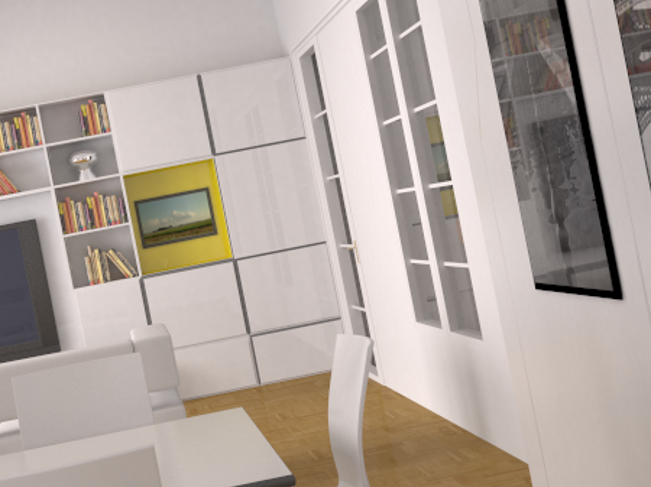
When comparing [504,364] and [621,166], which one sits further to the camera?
[504,364]

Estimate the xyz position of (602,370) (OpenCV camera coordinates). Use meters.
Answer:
(0.88, 0.41, 4.26)

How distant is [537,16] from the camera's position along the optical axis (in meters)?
4.14

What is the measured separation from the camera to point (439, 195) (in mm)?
6666

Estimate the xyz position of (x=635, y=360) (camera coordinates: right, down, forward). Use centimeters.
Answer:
(92, 35, 397)

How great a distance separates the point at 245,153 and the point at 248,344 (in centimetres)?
148

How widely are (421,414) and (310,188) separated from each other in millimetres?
2914

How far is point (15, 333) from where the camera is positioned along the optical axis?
9.89m

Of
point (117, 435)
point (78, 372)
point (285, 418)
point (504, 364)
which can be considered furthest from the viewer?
point (285, 418)

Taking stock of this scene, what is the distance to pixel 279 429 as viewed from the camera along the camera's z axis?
25.9ft

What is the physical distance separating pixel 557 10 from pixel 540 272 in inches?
40.8

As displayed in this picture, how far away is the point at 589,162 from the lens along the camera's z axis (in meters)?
3.99

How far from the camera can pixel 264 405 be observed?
29.5 feet

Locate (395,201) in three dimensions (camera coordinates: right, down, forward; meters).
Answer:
(0.40, -0.24, 7.55)

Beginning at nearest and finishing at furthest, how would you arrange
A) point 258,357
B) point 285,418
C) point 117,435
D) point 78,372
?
point 117,435, point 78,372, point 285,418, point 258,357

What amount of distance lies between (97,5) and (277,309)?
2.84m

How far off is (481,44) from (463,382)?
244 cm

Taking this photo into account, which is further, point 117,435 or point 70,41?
point 70,41

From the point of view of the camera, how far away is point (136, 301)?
9828mm

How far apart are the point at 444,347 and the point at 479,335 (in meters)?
0.58

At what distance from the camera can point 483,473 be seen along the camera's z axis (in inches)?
231

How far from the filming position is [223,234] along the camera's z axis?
10240 mm
